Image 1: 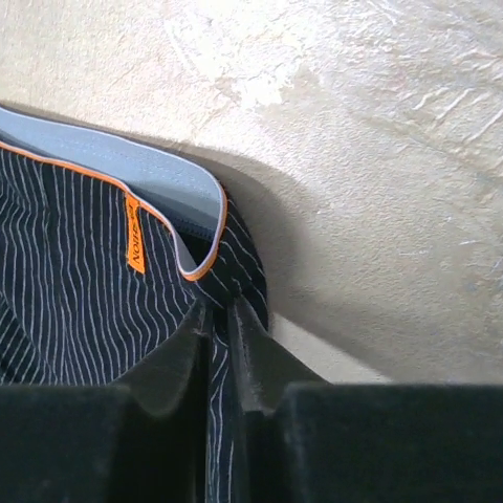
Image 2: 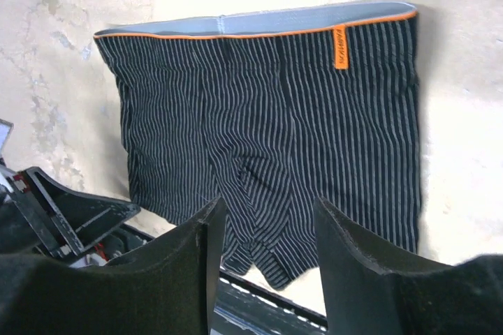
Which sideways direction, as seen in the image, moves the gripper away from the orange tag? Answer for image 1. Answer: Right
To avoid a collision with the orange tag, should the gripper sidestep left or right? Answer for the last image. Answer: Left
